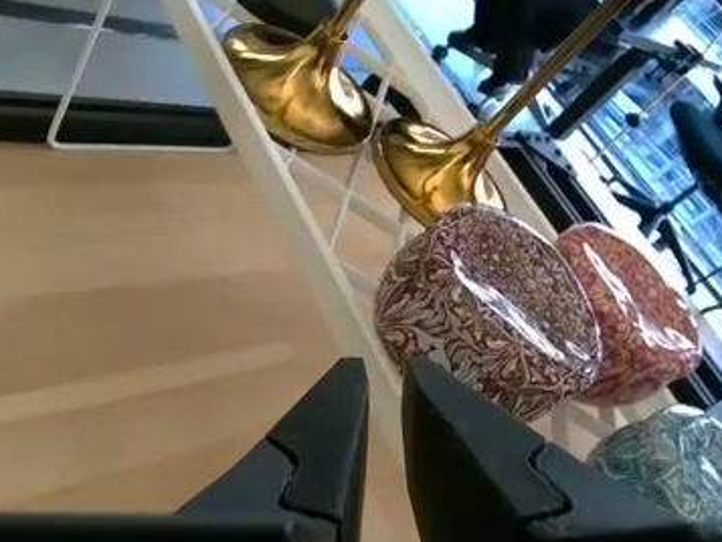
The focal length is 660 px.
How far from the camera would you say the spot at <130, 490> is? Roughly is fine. Approximately 0.28 metres.
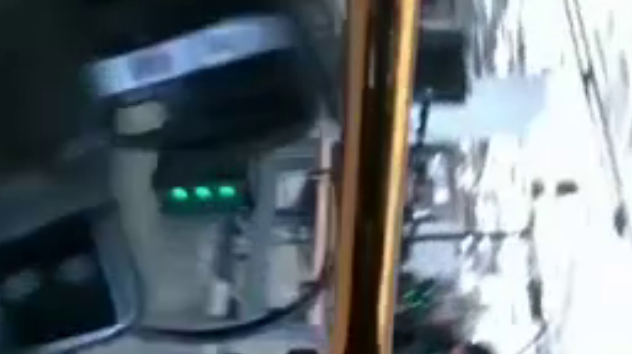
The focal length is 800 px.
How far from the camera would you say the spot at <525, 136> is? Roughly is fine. Approximately 4.49 metres.
